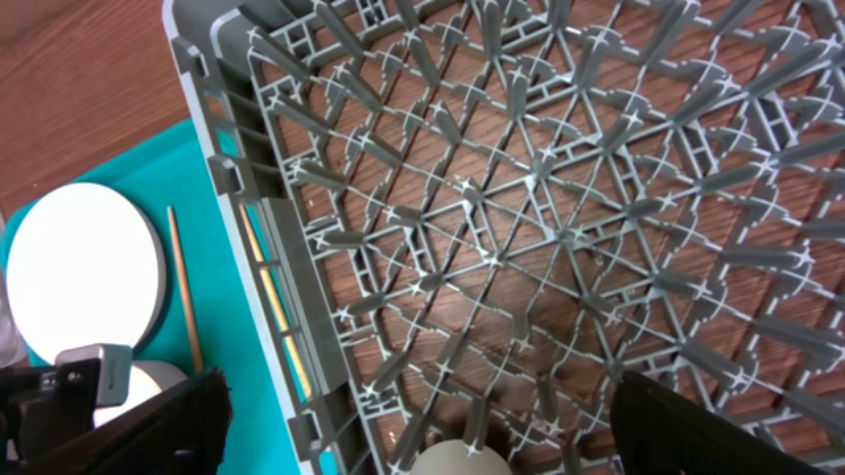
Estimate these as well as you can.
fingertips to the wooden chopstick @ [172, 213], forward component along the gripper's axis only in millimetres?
318 mm.
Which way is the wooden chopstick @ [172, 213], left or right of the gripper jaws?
Left, that's it.
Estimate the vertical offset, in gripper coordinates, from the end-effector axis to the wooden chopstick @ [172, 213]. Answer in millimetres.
It's 84 mm down.
